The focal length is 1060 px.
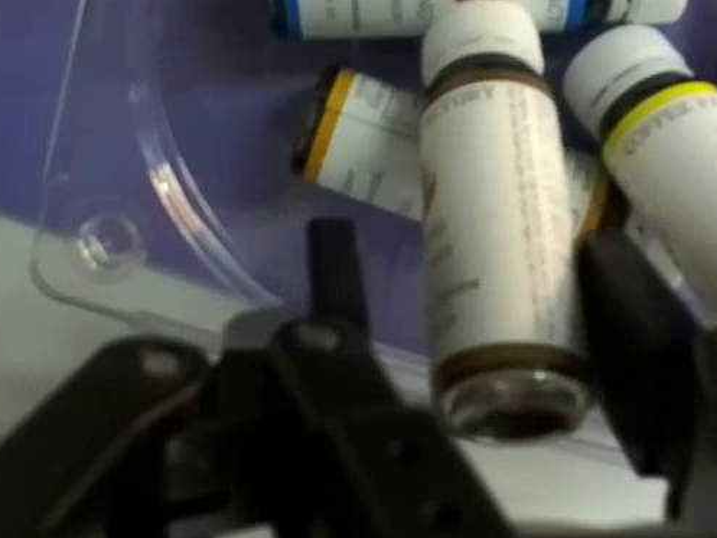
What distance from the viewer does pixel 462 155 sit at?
0.172 m

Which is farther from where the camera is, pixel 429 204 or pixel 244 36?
pixel 244 36

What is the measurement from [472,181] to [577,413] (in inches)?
1.54

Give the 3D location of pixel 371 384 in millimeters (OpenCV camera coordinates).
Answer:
(1, 13, 119)

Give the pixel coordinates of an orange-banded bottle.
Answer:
[370, 144]

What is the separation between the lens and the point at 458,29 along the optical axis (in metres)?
0.190

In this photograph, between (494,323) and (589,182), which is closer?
(494,323)

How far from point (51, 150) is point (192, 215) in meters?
0.035

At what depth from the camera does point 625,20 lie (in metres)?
0.202

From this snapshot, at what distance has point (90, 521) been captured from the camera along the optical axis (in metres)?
0.097

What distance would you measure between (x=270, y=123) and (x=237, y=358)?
0.104m

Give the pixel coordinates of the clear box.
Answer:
(170, 192)

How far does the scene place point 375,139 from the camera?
8.05 inches

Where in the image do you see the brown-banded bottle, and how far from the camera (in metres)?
(502,230), 0.162 metres

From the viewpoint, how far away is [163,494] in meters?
0.116

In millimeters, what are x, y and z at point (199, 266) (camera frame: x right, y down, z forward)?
(-36, -1, 235)

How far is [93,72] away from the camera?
8.90 inches

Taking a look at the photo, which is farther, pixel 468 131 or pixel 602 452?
pixel 602 452

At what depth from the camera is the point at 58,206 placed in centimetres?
23.4

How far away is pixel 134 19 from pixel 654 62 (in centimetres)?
10.7
